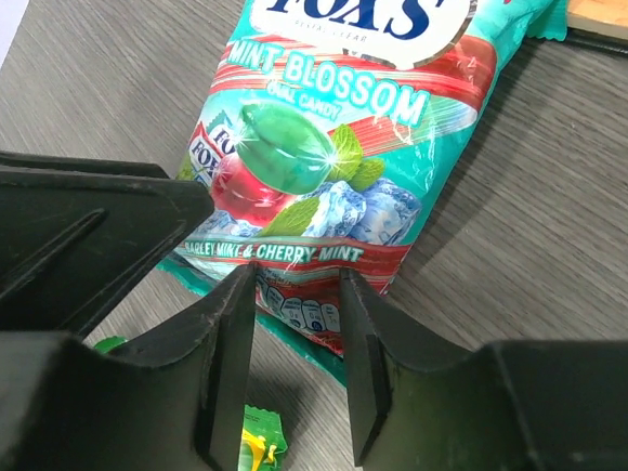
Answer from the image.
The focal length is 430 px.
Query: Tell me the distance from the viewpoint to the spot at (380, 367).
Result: It's 7.5 cm away.
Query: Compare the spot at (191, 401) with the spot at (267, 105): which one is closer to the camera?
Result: Pretty sure it's the spot at (191, 401).
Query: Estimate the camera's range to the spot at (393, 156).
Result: It's roughly 13.6 cm from the lens.
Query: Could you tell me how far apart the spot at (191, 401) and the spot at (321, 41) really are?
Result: My estimate is 13.1 cm.
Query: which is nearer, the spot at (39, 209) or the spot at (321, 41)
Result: The spot at (39, 209).
